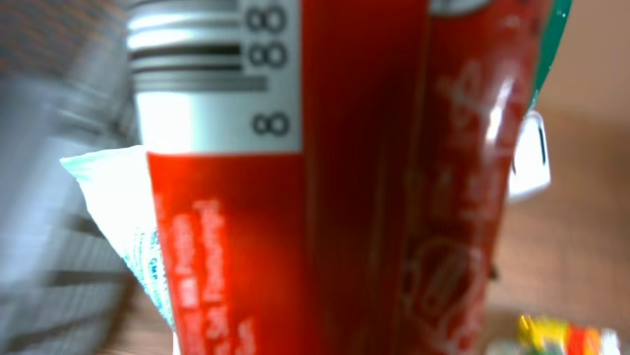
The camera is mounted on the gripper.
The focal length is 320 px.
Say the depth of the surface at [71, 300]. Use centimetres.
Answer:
32.0 cm
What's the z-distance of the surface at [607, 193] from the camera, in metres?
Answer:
0.600 m
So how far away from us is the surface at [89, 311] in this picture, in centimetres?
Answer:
34.4 cm
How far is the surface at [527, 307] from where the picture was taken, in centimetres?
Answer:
49.5 cm
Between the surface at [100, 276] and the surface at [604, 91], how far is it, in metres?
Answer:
0.858 m
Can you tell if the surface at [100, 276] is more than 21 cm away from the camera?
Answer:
yes
